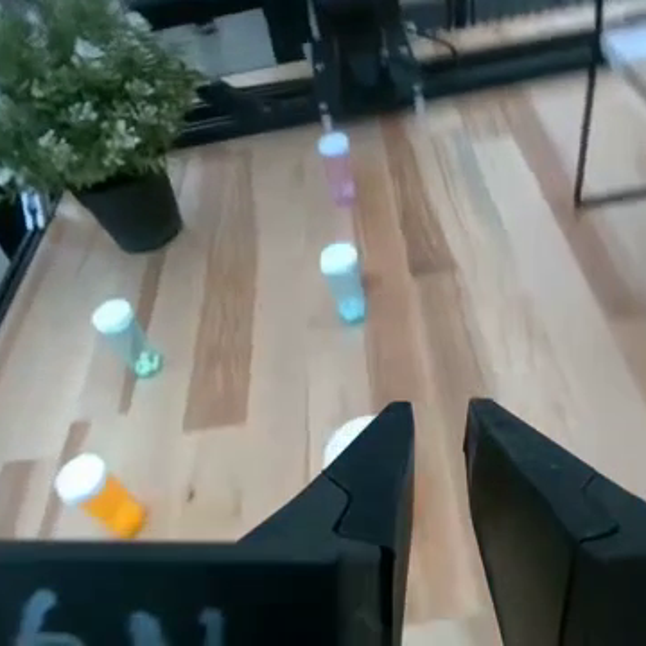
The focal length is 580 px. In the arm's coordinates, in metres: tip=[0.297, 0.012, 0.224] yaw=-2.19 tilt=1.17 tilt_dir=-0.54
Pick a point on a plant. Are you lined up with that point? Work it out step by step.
Plant: at (72, 81)
Going straight down, the gripper lands: below the picture
Offset right in the picture ≈ -0.248 m
Offset up in the picture ≈ 0.359 m
Picture right, in the arm's axes = (cos(yaw), sin(yaw)) = (cos(-2.19), sin(-2.19)) = (-0.580, -0.814)
Picture up, in the arm's axes = (-sin(yaw), cos(yaw)) = (0.814, -0.580)
Move = offset right * picture right + offset up * picture up = -0.248 * (-0.580, -0.814) + 0.359 * (0.814, -0.580) = (0.436, -0.006) m
Goal = tip + move = (0.297, 0.012) + (0.436, -0.006) = (0.733, 0.006) m
Distance to move = sqrt(0.436^2 + (-0.006)^2) = 0.436 m
Lined up (within 0.02 m)? 0.436 >= 0.02, so no
